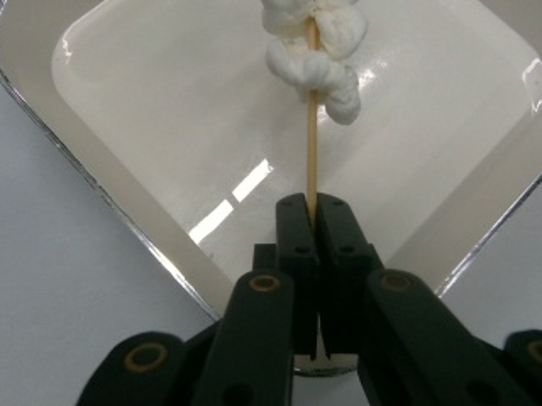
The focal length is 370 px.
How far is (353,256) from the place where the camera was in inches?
2.95

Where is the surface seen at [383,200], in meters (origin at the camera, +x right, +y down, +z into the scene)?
(0.036, -0.001, 0.118)

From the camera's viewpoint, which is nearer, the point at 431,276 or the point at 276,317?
the point at 276,317

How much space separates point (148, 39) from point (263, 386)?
119mm

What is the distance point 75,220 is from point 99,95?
0.04 metres

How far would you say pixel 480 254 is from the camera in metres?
0.12

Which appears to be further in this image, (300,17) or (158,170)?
(158,170)

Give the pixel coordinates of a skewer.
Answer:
(310,161)

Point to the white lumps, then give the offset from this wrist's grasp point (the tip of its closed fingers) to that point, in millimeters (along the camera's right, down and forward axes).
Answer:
(319, 63), offset (2, -42, -23)

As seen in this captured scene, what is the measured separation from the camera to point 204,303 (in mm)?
101

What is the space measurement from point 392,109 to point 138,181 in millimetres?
87

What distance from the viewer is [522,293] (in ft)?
0.38

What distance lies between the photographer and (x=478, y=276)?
0.12 meters

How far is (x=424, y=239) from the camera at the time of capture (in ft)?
0.38

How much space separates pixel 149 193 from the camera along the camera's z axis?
115 mm

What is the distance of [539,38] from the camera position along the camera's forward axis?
12.8 centimetres

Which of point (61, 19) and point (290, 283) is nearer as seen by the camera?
point (290, 283)

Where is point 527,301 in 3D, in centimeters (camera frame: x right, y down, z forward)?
(8.1, 3.1, 11.5)
